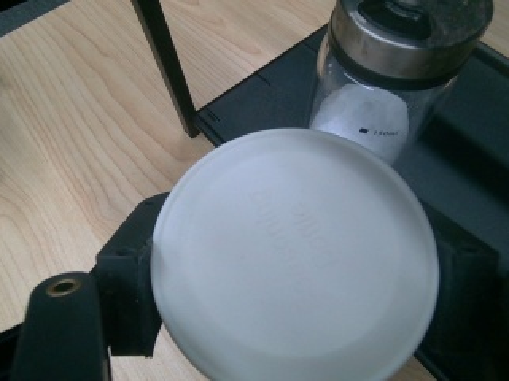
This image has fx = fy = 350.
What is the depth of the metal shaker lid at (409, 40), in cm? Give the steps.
Real size ≈ 4.8 cm
Edges: (330, 40), (477, 40)
Apparent size = 477 - 330 = 147 px
Depth = focal length · real size / apparent size = 350 · 4.8 / 147 = 11.4 cm
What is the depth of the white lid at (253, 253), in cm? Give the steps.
Real size ≈ 5.9 cm
Edges: (153, 253), (435, 253)
Apparent size = 435 - 153 = 282 px
Depth = focal length · real size / apparent size = 350 · 5.9 / 282 = 7.3 cm
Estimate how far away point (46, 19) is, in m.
0.31
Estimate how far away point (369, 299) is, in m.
0.07
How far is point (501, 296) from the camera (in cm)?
6.4
